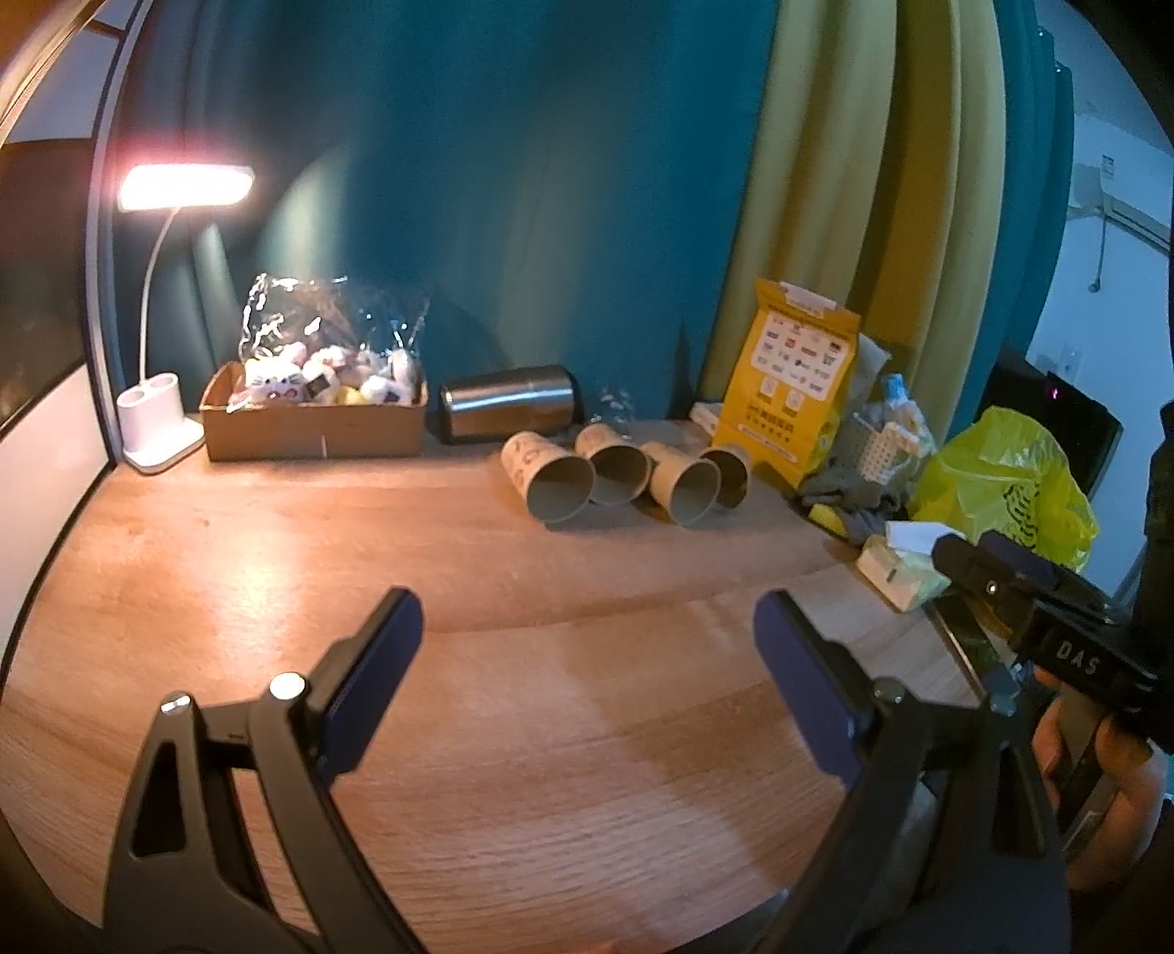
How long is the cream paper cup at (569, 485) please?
9.7 cm.
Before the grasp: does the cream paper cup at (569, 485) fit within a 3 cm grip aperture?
No.
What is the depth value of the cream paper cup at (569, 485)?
45.3 cm.
